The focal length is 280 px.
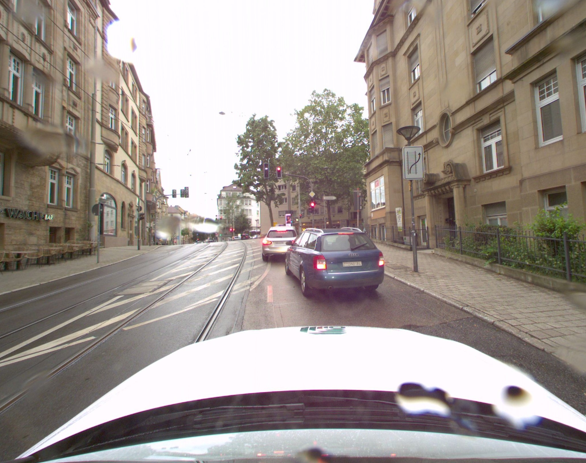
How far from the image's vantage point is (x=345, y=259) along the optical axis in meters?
5.41

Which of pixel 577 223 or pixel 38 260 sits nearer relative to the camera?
pixel 577 223

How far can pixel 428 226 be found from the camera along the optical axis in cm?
1362

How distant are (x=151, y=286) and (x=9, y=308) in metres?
2.64

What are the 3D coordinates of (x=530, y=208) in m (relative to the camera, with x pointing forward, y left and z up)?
(7.57, -7.07, 0.66)

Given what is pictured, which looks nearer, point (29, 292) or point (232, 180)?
point (29, 292)

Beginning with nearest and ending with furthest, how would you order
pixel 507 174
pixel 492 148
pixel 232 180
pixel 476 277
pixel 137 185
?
1. pixel 476 277
2. pixel 507 174
3. pixel 492 148
4. pixel 137 185
5. pixel 232 180

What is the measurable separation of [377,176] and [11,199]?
19.3 metres

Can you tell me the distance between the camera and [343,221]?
187 feet

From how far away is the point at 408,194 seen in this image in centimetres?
1677

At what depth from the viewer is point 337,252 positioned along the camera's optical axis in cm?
546

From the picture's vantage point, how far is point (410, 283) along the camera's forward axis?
21.4 ft

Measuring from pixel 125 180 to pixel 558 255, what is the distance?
3171 cm

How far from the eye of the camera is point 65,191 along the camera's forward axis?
57.8ft

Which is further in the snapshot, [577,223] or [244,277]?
[244,277]

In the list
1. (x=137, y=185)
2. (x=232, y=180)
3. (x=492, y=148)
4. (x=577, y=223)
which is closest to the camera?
(x=577, y=223)

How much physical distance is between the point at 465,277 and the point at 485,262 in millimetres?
1235

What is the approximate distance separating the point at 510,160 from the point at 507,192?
1135 millimetres

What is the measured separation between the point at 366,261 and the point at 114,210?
25.6 meters

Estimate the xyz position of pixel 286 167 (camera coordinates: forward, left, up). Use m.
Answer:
(54.33, 0.94, 12.39)

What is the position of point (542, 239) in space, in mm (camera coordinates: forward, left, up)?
(5927, -5835, -184)

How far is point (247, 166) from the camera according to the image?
52511mm

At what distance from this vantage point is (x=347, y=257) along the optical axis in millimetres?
5467
